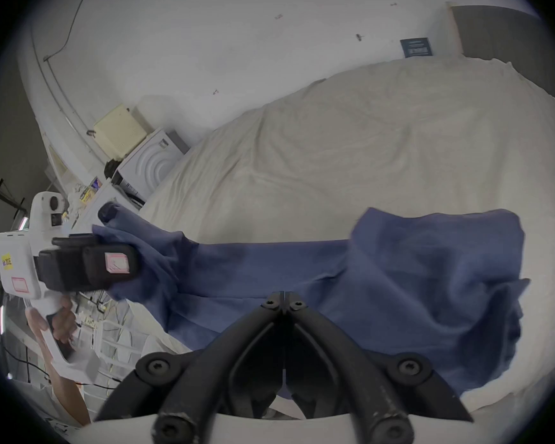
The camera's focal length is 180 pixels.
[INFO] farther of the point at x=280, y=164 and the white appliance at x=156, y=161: the white appliance at x=156, y=161
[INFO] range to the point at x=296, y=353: 7.6 centimetres
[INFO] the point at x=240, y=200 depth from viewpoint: 35.7 centimetres
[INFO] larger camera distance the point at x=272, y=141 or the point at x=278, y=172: the point at x=272, y=141
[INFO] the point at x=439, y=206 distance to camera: 14.7 centimetres
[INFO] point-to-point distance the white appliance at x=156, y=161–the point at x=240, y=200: 130.2 centimetres
